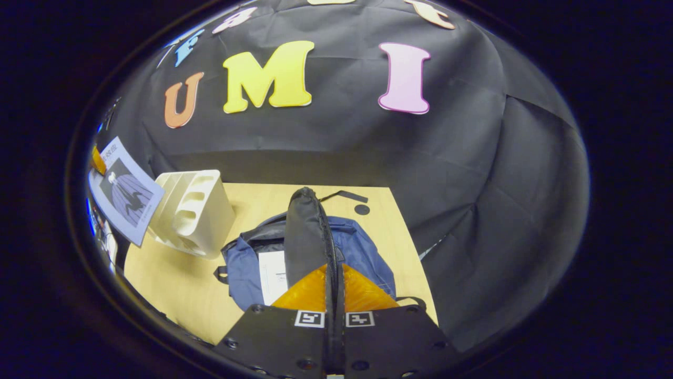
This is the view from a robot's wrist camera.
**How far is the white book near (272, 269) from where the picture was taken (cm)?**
About 39.0 centimetres.

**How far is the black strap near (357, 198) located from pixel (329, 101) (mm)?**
About 421 millimetres.

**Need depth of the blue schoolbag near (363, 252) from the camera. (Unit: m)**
About 0.415 metres.

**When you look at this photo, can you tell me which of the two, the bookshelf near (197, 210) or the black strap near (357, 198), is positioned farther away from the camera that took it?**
The black strap.

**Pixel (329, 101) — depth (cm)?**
About 46.7 centimetres.

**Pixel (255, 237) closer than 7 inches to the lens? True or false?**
False.

